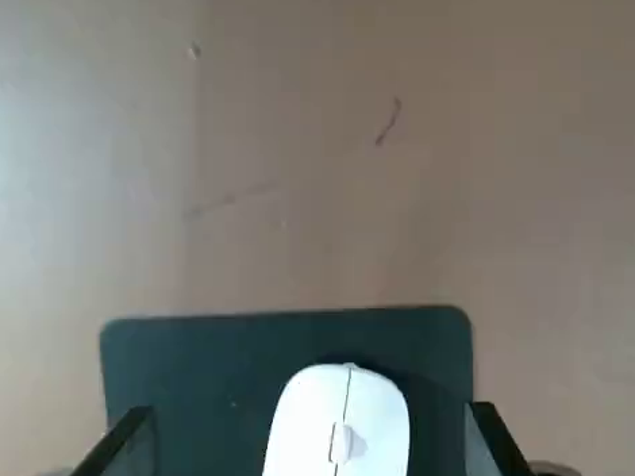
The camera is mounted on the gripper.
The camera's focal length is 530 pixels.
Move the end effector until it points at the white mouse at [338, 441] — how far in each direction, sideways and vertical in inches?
0.2 inches right / 1.4 inches down.
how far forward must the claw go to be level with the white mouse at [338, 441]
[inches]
1.8 inches.
